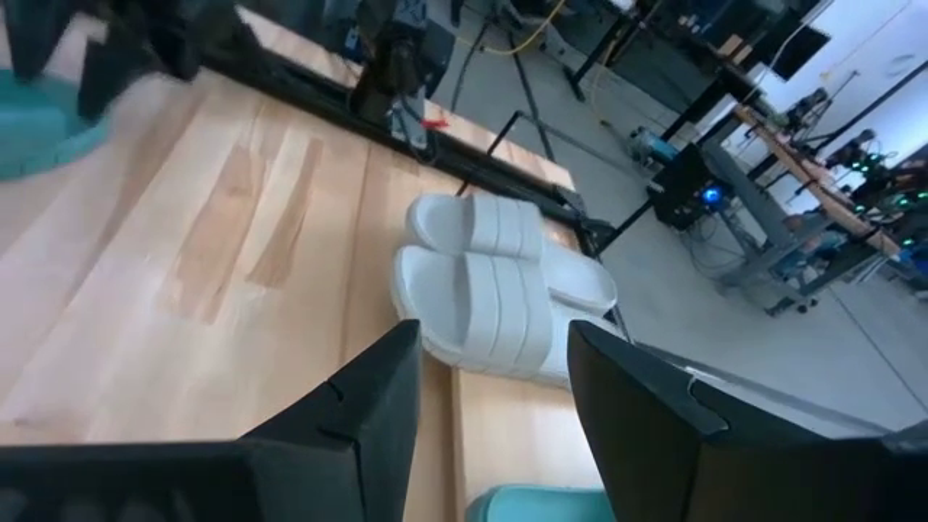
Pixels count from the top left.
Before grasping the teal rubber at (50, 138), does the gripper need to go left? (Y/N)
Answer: Y
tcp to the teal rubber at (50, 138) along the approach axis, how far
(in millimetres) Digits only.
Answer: 264
